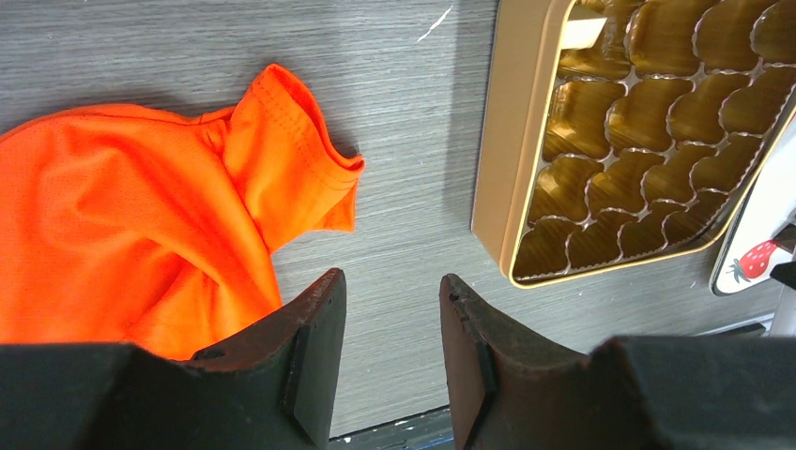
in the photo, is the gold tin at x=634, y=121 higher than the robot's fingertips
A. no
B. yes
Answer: B. yes
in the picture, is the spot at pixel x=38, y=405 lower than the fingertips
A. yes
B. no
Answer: A. yes
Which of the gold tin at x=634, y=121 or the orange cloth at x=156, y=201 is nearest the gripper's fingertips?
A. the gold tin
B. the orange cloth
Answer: B. the orange cloth
